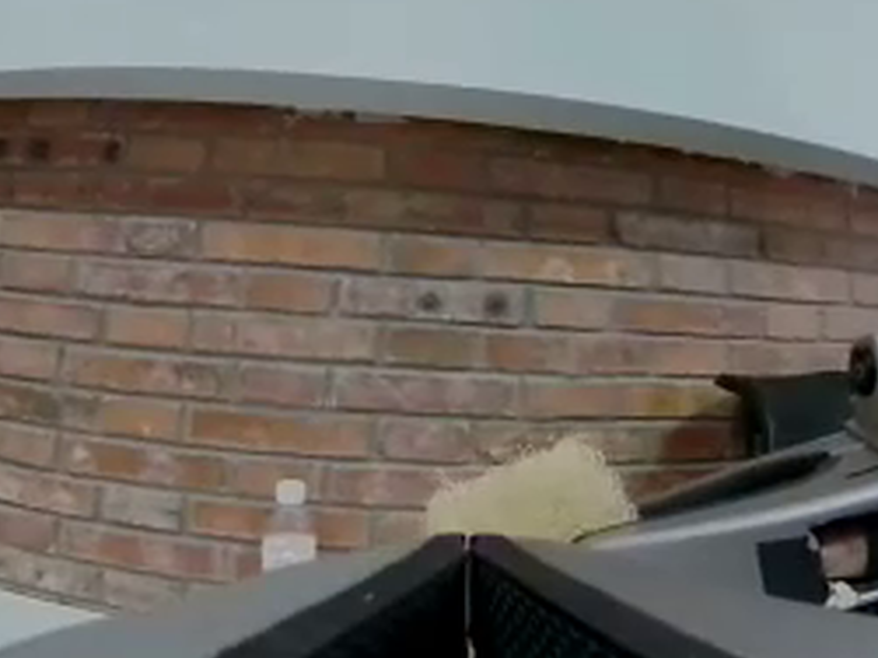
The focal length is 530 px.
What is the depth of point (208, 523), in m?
0.594
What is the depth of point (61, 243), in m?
0.608
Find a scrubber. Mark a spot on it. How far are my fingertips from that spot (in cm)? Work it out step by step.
Where the fingertips would meet: pixel (497, 522), depth: about 11.0 cm
Scrubber: pixel (533, 488), depth: about 16.6 cm
Forward = object depth - fingertip depth = 16.6 - 11.0 = 5.6 cm
Right of the fingertips: about 1.6 cm
Down from the fingertips: about 1.5 cm
Distance = sqrt(forward^2 + right^2 + down^2) = sqrt(5.6^2 + 1.6^2 + 1.5^2) = 6.0 cm
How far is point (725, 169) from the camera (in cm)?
74.2
